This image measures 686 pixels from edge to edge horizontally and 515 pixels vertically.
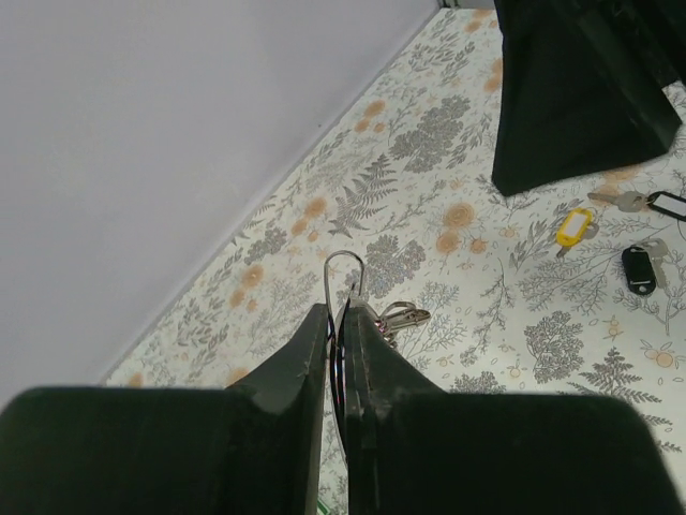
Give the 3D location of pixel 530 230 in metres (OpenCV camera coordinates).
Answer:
(0.210, -0.038, 0.473)

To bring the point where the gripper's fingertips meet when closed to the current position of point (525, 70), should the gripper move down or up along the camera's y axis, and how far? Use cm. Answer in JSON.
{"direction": "up", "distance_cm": 8.8}

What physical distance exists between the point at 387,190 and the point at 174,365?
419 millimetres

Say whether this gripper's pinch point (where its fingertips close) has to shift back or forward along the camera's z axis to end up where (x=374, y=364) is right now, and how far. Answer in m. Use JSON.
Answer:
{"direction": "back", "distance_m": 0.059}

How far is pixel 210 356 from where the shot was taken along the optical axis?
610 millimetres

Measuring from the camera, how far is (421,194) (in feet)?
1.890

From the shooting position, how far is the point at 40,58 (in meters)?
0.494

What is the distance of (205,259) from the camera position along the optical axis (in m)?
0.742

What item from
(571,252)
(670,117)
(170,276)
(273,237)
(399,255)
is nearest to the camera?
(670,117)

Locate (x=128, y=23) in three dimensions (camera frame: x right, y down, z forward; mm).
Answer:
(-281, -310, 532)

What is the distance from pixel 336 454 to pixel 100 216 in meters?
0.478

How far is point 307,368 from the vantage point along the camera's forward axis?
3.43 inches

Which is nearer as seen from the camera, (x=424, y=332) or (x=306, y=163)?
(x=424, y=332)

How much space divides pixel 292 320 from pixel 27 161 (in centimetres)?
39.8

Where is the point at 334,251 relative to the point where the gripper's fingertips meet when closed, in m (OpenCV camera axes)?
(-0.012, -0.035, 0.450)

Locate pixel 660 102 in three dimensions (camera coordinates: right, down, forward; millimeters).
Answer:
(98, -50, 128)

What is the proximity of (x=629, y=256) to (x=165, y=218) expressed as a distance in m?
0.635

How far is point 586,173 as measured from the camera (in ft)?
0.524

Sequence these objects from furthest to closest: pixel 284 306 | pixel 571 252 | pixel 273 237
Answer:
pixel 273 237 → pixel 284 306 → pixel 571 252

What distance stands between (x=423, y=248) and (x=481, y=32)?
1.402 ft

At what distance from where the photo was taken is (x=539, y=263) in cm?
44.7

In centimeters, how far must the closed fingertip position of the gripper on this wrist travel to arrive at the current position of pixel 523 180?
10.5

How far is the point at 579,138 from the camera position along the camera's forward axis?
0.153 metres

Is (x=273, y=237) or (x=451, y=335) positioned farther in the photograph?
(x=273, y=237)

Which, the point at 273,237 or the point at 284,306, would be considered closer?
the point at 284,306

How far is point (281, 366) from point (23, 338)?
0.717m

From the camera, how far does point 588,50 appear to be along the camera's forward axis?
129mm
